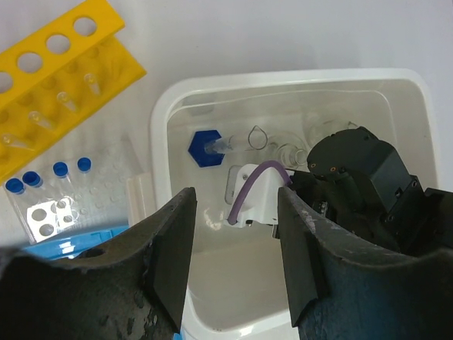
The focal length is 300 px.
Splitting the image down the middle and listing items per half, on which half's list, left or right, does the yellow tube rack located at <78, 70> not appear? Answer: Right
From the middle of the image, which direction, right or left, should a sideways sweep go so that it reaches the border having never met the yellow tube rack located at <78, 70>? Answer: Right
